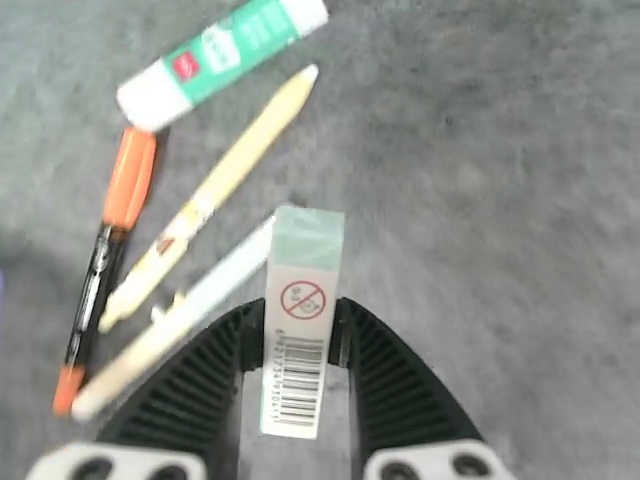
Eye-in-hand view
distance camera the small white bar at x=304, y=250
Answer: approx. 10.5 cm
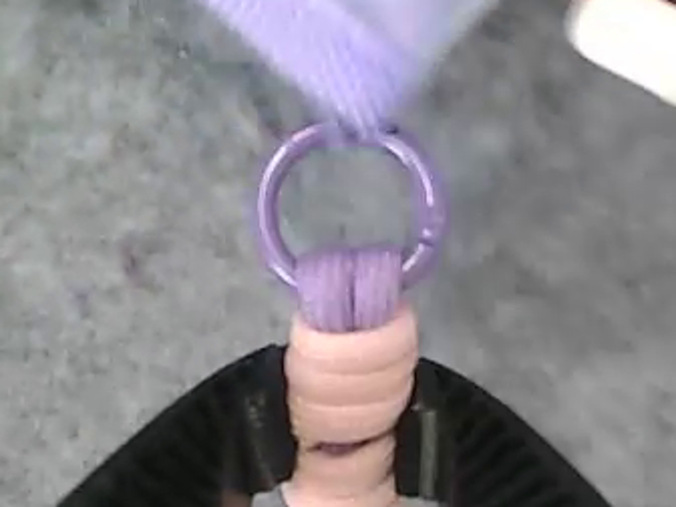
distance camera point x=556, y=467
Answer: approx. 10.2 cm
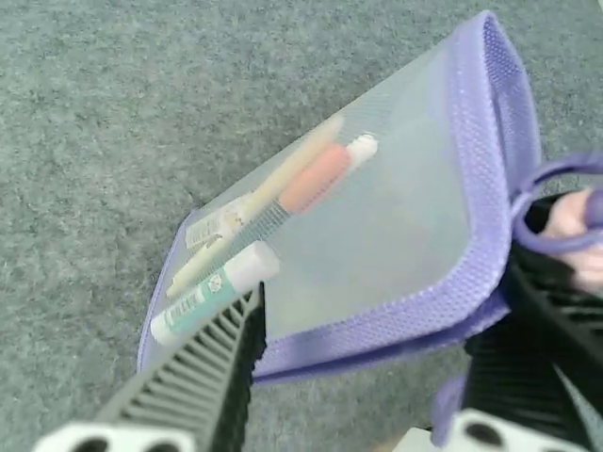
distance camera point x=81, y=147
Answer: approx. 28.3 cm
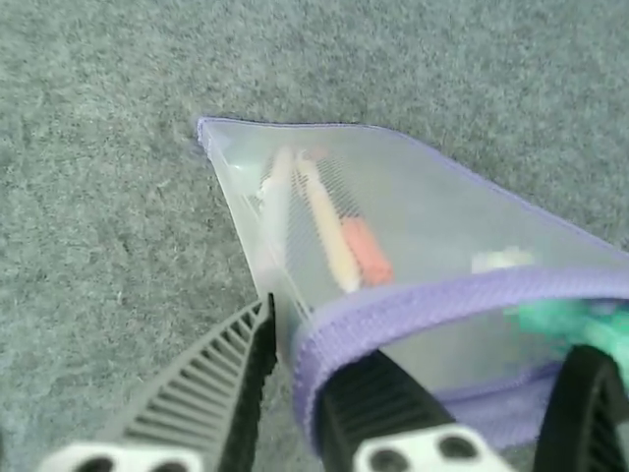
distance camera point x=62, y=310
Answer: approx. 24.4 cm
